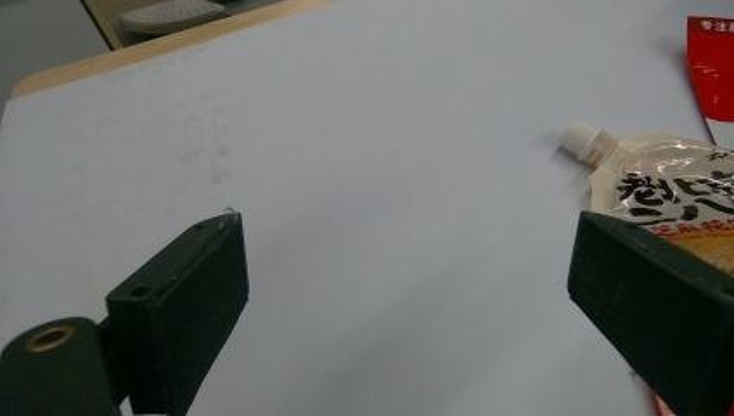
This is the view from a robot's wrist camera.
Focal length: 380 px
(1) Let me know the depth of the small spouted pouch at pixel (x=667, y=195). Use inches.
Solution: 7.5 in
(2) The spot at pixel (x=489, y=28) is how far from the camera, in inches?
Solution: 13.0 in
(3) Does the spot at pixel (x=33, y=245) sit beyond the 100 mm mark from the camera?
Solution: Yes
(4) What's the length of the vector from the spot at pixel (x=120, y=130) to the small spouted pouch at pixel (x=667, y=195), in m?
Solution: 0.341 m
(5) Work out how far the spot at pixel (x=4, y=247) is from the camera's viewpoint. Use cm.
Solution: 20.4 cm
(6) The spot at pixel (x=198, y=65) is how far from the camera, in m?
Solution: 0.319 m
